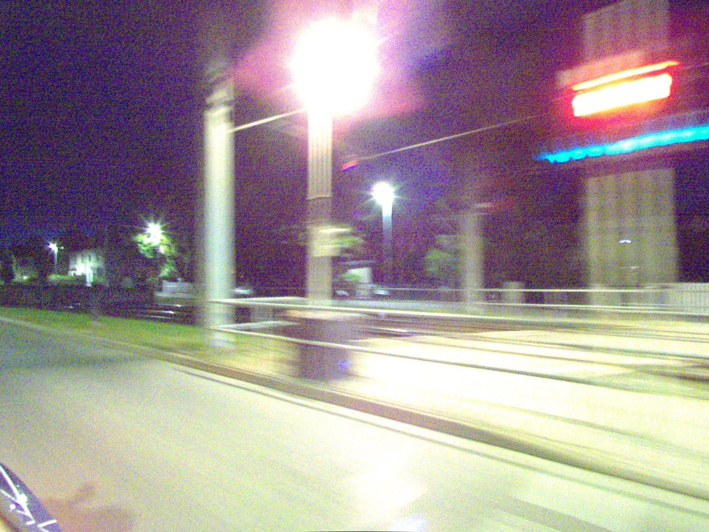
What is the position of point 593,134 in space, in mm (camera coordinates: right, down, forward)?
(2066, -1110, 3787)

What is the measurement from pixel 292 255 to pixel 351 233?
496 centimetres

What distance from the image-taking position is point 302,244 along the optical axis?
3136cm

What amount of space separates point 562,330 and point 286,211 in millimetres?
22532

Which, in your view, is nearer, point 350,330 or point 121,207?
point 350,330

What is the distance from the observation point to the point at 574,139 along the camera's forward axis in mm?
4087

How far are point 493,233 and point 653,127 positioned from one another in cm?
1902

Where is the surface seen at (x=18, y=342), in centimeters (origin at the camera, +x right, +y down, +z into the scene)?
(-779, 173, 1039)

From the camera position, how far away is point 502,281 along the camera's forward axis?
25.3 meters

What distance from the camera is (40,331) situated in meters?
12.2

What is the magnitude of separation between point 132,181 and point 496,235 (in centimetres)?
3771

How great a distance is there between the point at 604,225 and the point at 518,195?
1536 centimetres

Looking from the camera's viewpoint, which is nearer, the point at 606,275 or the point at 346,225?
the point at 606,275

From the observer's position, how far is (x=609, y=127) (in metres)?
3.60

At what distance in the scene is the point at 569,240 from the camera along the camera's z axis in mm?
19322

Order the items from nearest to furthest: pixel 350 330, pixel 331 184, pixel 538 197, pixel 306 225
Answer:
pixel 350 330 → pixel 538 197 → pixel 306 225 → pixel 331 184

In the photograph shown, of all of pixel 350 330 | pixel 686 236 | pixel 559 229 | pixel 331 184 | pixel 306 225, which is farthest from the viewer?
pixel 686 236

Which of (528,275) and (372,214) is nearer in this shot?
(528,275)

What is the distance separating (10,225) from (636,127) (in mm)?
38664

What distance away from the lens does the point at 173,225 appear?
46147mm

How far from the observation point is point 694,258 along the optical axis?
37.9 m

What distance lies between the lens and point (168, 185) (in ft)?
150

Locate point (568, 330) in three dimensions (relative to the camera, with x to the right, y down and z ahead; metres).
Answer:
(4.91, 1.44, 10.06)
